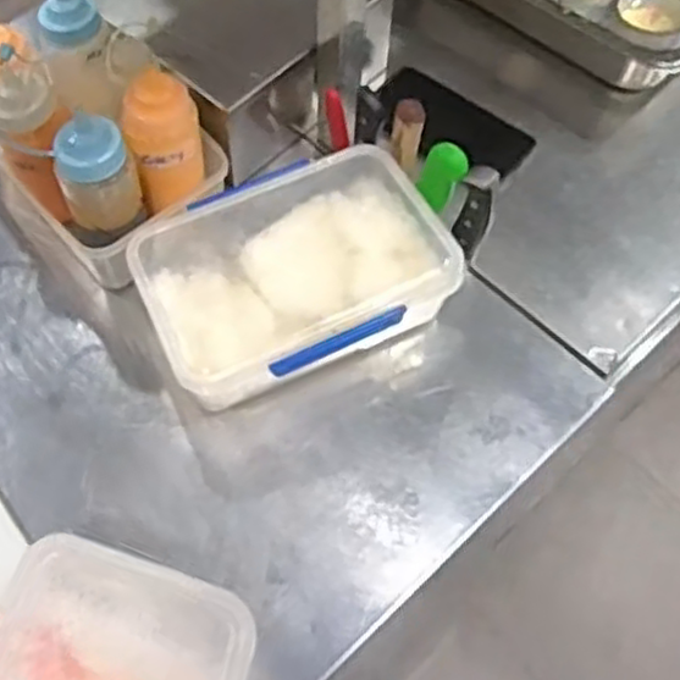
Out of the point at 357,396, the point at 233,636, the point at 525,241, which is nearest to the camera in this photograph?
the point at 233,636

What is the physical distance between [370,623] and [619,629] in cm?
93.4

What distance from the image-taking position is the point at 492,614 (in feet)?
4.829

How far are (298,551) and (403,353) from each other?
197 mm

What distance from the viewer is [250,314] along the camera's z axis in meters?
0.707

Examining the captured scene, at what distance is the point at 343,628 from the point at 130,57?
505mm

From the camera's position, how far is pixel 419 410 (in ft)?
2.454

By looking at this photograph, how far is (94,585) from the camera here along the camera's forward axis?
56.7 centimetres

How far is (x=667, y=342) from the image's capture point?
1.615 metres

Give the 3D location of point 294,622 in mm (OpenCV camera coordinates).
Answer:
(-38, 208, 664)

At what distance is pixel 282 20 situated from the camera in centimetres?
80.7

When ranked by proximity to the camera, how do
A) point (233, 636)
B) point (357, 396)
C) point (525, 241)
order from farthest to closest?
point (525, 241) > point (357, 396) > point (233, 636)

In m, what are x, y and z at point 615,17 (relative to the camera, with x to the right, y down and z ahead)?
(0.279, -0.331, 0.878)

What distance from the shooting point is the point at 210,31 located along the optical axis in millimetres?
794

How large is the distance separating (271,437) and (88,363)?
0.603 feet

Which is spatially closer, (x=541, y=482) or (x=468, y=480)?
(x=468, y=480)

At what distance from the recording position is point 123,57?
726mm

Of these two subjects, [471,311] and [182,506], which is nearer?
[182,506]

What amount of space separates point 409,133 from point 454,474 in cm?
28.5

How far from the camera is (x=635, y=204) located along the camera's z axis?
2.804ft

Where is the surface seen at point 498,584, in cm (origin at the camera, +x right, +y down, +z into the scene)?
(24.6, 38.7, 148.1)

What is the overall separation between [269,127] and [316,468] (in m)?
0.369
